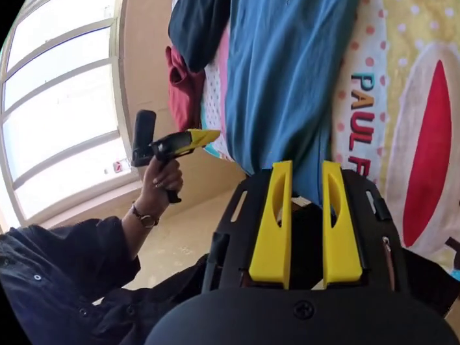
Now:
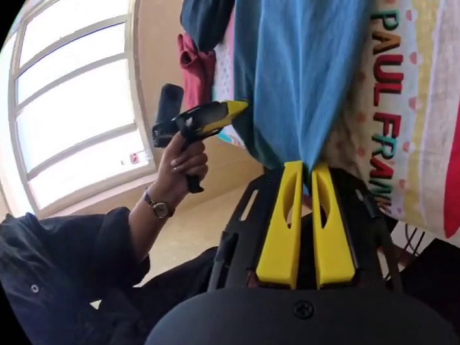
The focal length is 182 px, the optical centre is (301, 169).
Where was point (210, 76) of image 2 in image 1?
[199, 94]
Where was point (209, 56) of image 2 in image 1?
[199, 74]
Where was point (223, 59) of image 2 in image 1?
[213, 80]
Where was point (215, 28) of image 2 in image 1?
[206, 49]
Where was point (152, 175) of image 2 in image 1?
[135, 183]
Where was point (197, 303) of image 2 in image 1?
on the gripper
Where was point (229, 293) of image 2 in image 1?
on the gripper
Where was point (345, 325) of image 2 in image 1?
on the gripper
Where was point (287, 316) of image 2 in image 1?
on the gripper
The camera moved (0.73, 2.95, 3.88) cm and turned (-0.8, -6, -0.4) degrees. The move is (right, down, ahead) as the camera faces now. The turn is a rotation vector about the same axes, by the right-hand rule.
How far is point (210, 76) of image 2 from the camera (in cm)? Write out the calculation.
In image 1: (199, 94)
Lens distortion: too large to triangulate
Depth by eye ≈ 37.2 cm
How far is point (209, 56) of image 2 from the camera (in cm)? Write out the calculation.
In image 1: (199, 74)
Lens distortion: too large to triangulate
Depth by eye ≈ 33.3 cm
